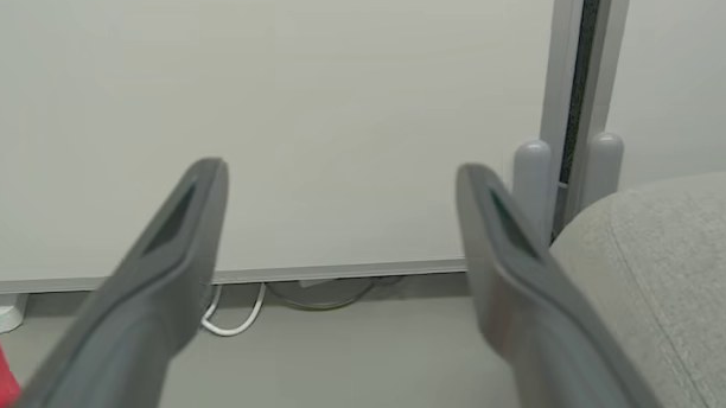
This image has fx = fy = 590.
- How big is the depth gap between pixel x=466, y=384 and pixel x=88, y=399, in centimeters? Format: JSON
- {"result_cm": 62.0}
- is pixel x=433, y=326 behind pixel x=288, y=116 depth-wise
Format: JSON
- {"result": true}
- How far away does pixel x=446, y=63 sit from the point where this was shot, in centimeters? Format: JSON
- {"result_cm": 59.4}
